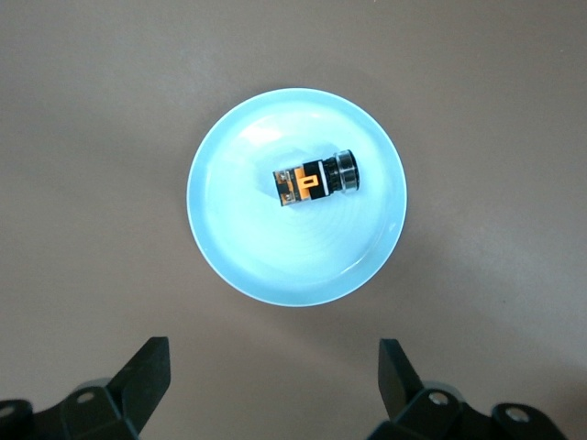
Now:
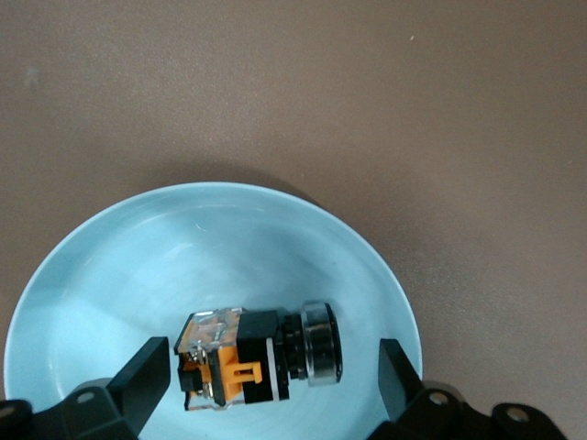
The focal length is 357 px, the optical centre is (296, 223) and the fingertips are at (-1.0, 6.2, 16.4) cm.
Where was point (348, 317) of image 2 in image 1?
[363, 163]
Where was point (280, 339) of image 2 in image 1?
[325, 164]
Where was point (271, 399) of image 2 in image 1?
[325, 195]
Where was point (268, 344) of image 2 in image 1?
[320, 164]
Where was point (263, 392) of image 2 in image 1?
[320, 192]
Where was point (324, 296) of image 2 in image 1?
[347, 149]
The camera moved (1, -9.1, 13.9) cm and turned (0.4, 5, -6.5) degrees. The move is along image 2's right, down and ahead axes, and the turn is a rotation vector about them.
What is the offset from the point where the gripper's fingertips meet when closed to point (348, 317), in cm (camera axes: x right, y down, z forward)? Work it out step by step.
In image 1: (363, 163)
Lens distortion: small
With the camera's turn undone = (363, 163) rotated by (-0.4, -5, 6.5) degrees = (337, 172)
Disparity in y = 172 − 317 = -145 px
Pixels from centre = 172 − 223 = -51 px
Depth = (focal length × move down − pixels from centre × move ahead) / disparity = (357 × (-9.1) − (-51) × 13.9) / (-145) = (-3248.7 − (-708.9)) / (-145) = -2539.8 / (-145) = 17.5 cm
Right of the camera = (x − centre x) × depth / focal length = (348 − 296) × 17.5 / 357 = 2.5 cm
Down from the camera = (y − centre y) × depth / focal length = (317 − 223) × 17.5 / 357 = 4.6 cm
From the fingertips = (right, down, depth) − fingertips = (2.5, 4.6, 17.5) − (-1.0, 6.2, 16.4) = (3.5, -1.6, 1.1) cm
Would closing now pinch that exact spot? maybe
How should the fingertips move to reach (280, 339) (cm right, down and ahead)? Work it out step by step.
In image 1: (325, 164)
Lens distortion: small
With the camera's turn undone = (325, 164) rotated by (-0.4, -5, 6.5) degrees = (300, 169)
Disparity in y = 169 − 339 = -170 px
Pixels from centre = 169 − 223 = -54 px
Depth = (focal length × move down − pixels from centre × move ahead) / disparity = (357 × (-9.1) − (-54) × 13.9) / (-170) = (-3248.7 − (-750.6)) / (-170) = -2498.1 / (-170) = 14.7 cm
Right of the camera = (x − centre x) × depth / focal length = (280 − 296) × 14.7 / 357 = -0.7 cm
Down from the camera = (y − centre y) × depth / focal length = (339 − 223) × 14.7 / 357 = 4.8 cm
From the fingertips = (right, down, depth) − fingertips = (-0.7, 4.8, 14.7) − (-1.0, 6.2, 16.4) = (0.3, -1.4, -1.7) cm
Would closing now pinch that exact spot? maybe
